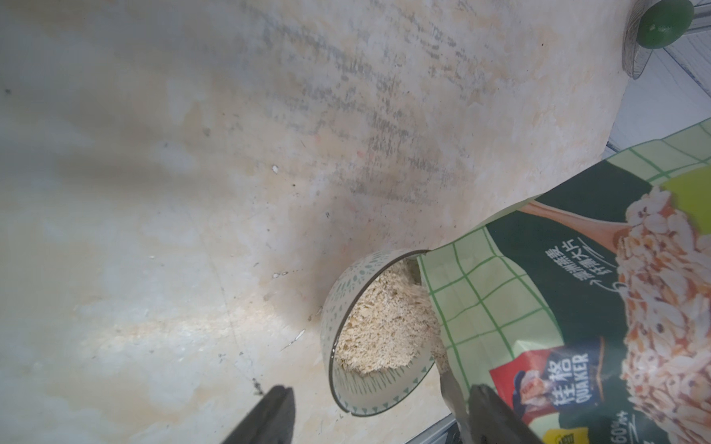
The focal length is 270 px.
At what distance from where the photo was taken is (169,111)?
0.437ft

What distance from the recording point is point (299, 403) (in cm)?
21.8

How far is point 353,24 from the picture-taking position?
0.174m

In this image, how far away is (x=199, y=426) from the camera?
17.4 centimetres

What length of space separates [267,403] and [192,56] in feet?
0.465

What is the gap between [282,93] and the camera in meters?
0.160

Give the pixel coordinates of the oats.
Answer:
(382, 327)

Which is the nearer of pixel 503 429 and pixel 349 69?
pixel 503 429

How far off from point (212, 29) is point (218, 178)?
0.211 ft

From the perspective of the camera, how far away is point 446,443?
0.403 metres

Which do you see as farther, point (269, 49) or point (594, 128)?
point (594, 128)

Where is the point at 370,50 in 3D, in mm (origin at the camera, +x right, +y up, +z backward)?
(11, 105, -185)

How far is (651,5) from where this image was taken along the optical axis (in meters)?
0.445

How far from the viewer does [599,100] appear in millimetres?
452

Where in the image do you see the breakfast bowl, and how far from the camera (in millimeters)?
[350, 285], 161 millimeters

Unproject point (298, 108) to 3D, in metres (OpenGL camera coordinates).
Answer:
(-0.033, 0.062, -0.166)

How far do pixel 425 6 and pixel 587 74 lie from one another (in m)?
0.363

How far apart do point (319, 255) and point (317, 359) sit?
3.36 inches

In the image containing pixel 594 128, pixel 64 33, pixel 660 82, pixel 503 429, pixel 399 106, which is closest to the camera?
pixel 503 429
